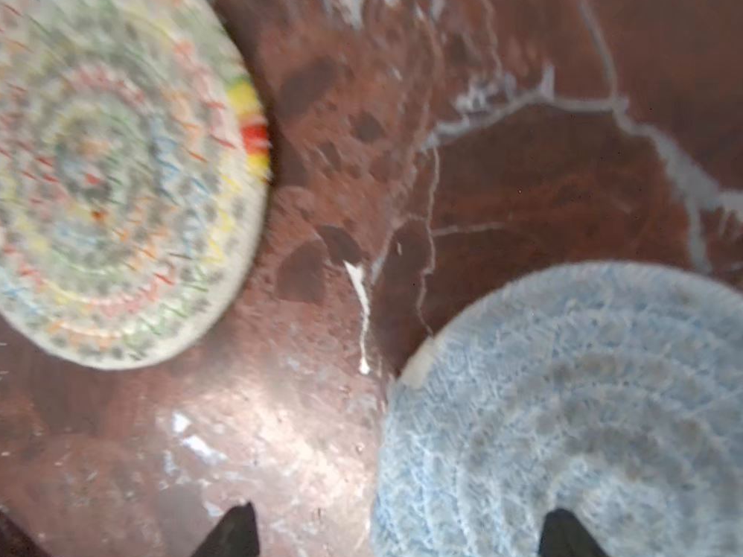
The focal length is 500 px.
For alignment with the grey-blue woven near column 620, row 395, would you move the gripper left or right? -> right
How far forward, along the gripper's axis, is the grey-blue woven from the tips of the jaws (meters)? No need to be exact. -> 0.02 metres
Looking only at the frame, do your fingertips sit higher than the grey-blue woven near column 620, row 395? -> no
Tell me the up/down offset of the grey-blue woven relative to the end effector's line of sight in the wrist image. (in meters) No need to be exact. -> up 0.01 metres
